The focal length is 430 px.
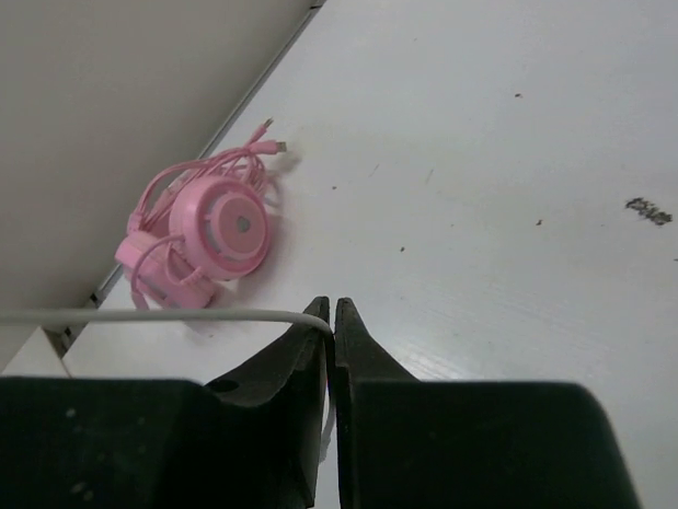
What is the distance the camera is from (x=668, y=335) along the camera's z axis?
0.788ft

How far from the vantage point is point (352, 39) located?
1.948ft

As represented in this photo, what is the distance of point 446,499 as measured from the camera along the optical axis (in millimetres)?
29

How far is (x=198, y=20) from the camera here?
658mm

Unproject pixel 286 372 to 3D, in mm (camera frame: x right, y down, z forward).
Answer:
(-10, 23, 83)

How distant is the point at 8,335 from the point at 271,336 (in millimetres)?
463

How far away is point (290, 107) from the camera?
0.59 meters

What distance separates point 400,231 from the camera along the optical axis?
381 millimetres

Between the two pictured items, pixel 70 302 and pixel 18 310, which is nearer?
pixel 18 310

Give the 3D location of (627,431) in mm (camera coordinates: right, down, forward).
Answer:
(157, 97, 229)

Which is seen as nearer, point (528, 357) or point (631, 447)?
point (631, 447)

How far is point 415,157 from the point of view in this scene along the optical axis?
416mm

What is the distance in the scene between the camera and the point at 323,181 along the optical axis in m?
0.47

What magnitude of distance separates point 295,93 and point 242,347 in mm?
368

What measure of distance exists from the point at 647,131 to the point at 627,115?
0.076ft

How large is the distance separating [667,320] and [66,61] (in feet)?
2.30

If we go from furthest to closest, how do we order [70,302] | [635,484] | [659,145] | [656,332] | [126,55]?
[70,302]
[126,55]
[659,145]
[656,332]
[635,484]
